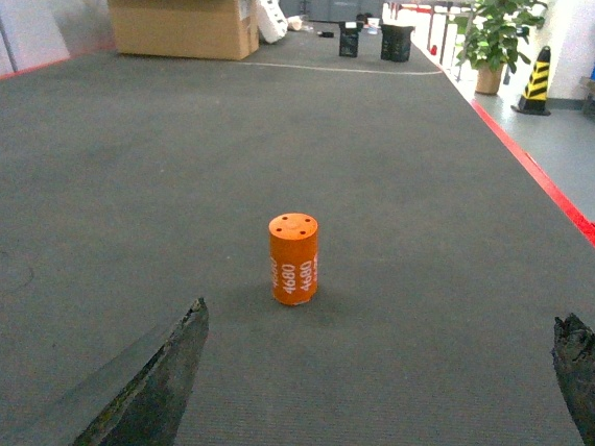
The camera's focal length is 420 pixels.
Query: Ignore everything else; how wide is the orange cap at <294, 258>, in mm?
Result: 43
